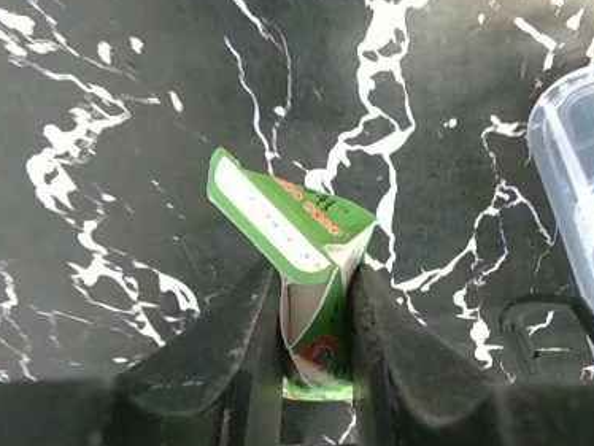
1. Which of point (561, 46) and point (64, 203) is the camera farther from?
Point (64, 203)
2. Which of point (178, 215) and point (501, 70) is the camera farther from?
Point (178, 215)
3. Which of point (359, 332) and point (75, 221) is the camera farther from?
Point (75, 221)
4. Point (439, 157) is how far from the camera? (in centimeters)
22.8 centimeters
